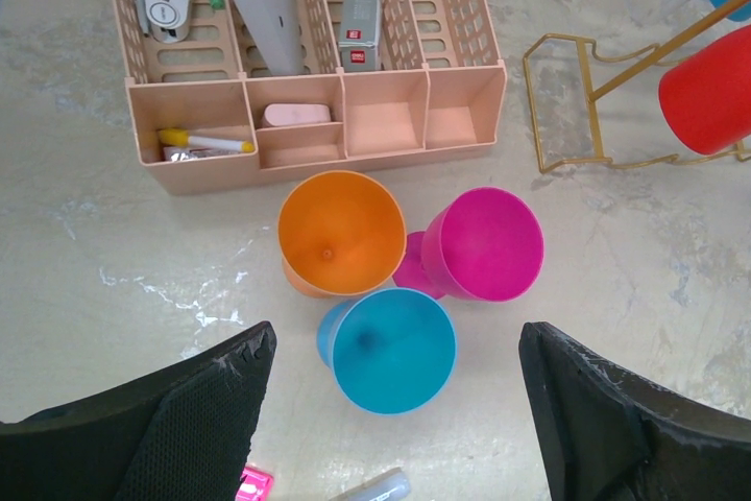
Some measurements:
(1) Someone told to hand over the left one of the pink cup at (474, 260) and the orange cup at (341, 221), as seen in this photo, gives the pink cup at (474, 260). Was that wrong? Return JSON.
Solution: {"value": "yes"}
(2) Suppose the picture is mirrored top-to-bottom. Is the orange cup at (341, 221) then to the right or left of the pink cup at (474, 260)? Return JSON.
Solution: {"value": "left"}
